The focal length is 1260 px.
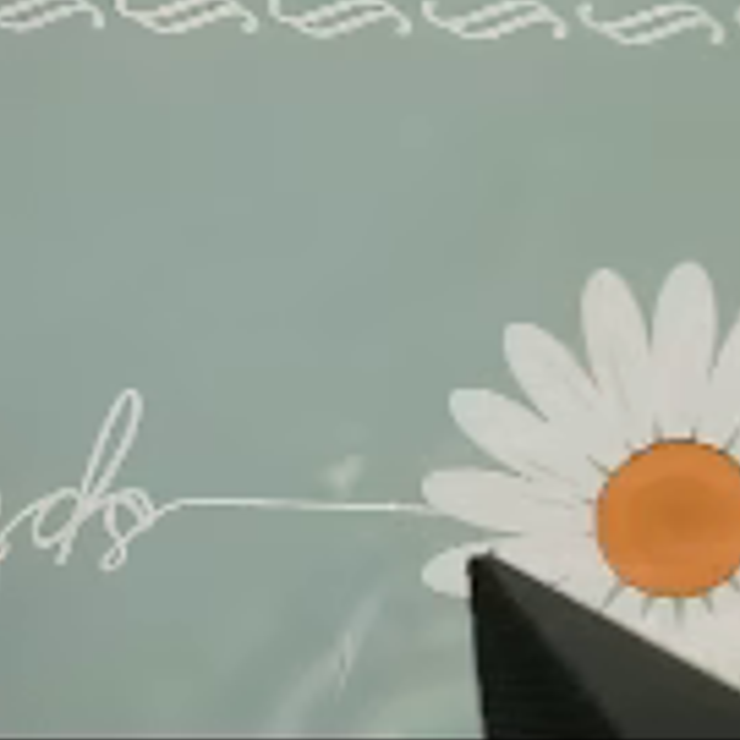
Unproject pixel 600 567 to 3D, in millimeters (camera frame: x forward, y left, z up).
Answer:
(308, -54, -47)

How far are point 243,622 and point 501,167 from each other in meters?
0.12

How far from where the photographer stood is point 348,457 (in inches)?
11.85

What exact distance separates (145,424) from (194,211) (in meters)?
0.05

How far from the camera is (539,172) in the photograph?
0.30 m

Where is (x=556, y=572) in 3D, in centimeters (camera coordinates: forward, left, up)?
(30.7, -4.4, -4.8)

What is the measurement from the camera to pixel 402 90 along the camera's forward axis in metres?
0.29

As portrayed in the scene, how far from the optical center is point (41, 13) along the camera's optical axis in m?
0.28

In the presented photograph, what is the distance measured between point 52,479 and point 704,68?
0.587 feet

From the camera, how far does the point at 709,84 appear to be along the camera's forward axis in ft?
0.97

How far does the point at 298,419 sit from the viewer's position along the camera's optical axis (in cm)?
29.9

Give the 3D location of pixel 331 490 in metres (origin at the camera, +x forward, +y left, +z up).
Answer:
(0.302, 0.009, -0.029)

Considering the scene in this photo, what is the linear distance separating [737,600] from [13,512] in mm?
174

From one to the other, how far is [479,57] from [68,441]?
0.432 feet

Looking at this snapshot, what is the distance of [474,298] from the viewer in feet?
0.98

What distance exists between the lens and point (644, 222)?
29.9 centimetres

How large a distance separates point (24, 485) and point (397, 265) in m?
0.10

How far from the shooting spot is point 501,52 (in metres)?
0.29
